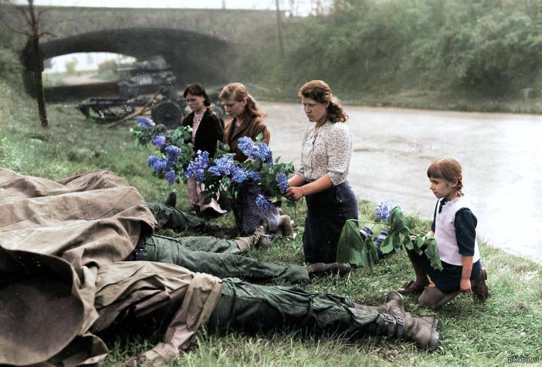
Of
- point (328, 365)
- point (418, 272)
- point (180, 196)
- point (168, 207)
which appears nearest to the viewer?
point (328, 365)

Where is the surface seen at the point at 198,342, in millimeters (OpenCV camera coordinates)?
(-344, 759, 2387)

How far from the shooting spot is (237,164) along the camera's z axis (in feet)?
13.1

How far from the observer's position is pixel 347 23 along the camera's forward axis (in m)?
11.2

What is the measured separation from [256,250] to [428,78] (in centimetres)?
692

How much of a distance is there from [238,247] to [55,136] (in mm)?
6181

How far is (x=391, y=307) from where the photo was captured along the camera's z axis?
2.94 metres

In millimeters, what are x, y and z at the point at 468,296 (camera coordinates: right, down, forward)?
(1281, 734, 3248)

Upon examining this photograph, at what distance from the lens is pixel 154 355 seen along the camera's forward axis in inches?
92.3

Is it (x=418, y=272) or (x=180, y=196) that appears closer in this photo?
(x=418, y=272)

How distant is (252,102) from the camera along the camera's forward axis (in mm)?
4555

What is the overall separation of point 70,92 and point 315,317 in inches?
354

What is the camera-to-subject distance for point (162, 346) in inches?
95.3

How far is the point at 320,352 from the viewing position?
8.34ft

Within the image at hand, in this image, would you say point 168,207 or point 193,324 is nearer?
point 193,324

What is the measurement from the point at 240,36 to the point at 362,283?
7016 millimetres

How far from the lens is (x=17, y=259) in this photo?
239cm

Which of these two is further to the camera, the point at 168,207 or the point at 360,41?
the point at 360,41

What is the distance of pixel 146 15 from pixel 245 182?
707cm

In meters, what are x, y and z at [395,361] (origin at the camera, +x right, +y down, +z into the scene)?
(0.66, 0.93, 2.63)

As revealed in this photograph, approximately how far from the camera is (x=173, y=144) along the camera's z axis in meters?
4.70

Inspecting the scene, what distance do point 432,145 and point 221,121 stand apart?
5033mm

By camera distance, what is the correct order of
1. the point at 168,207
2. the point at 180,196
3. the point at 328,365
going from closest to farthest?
the point at 328,365 → the point at 168,207 → the point at 180,196
